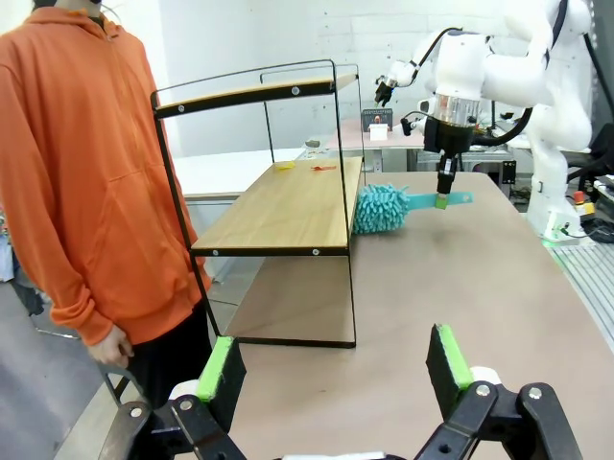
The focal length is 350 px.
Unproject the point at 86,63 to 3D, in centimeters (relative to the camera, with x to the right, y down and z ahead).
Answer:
(-38.8, -30.2, 46.9)

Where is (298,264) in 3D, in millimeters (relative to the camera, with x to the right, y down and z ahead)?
(-17, 57, 674)

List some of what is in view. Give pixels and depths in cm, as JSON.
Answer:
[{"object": "shelf", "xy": [288, 200], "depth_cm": 53.7}, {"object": "duster", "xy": [385, 208], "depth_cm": 71.4}]

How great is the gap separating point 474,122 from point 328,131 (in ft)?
10.39

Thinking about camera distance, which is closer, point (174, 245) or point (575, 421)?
point (575, 421)

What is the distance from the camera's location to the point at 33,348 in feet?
4.26

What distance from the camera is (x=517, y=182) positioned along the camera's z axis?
3.28m

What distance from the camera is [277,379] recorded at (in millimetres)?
424

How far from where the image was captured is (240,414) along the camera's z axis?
1.231 feet

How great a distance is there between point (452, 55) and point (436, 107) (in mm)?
106

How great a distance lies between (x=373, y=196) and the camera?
727 millimetres

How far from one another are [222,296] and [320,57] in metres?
2.61

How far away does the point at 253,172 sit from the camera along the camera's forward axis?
132.7 centimetres

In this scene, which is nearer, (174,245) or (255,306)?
(255,306)

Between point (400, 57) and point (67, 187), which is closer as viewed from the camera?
point (67, 187)

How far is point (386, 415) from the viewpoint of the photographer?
13.93 inches

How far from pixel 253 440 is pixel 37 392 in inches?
62.16

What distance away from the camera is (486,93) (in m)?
0.55
